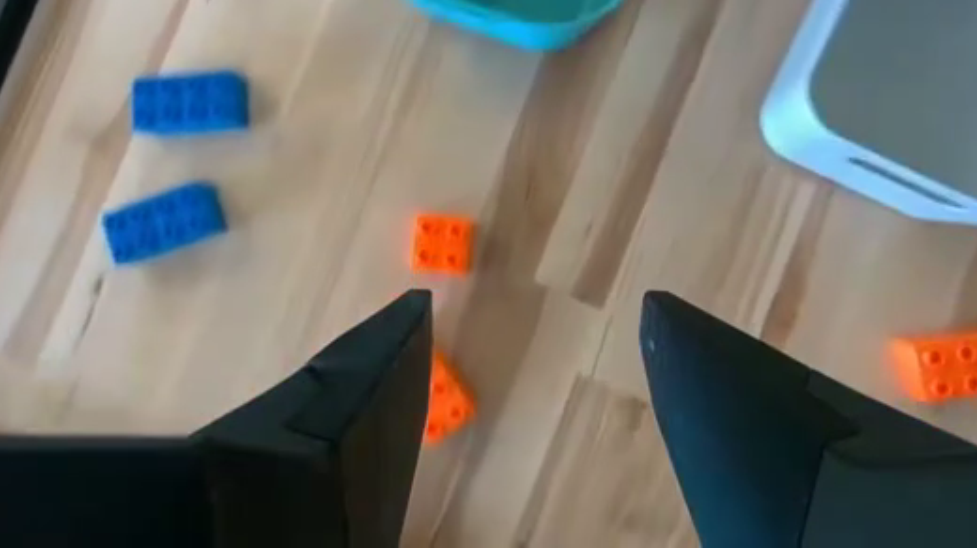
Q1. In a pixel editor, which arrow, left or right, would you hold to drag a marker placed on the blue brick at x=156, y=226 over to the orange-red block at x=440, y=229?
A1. right

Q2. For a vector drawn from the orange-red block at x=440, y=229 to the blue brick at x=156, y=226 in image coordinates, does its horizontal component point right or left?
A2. left

